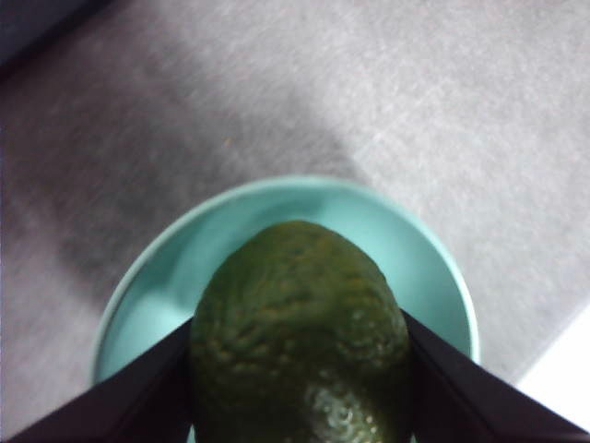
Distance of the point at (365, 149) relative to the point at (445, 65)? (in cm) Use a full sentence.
The direct distance between the point at (445, 65) and the point at (365, 149) works out to 5.5 cm.

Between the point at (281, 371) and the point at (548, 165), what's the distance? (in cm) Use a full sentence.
The segment joining the point at (281, 371) and the point at (548, 165) has a length of 19.2 cm.

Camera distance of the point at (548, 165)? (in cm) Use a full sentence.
As far as I can tell, the point at (548, 165) is 21.1 cm from the camera.

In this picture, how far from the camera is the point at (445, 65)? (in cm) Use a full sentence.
Looking through the camera, the point at (445, 65) is about 19.4 cm away.

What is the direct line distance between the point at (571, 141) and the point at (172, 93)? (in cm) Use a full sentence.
The estimated distance from the point at (172, 93) to the point at (571, 141) is 19.4 cm.

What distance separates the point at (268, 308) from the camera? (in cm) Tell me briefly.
The camera depth at the point at (268, 308) is 8.3 cm.

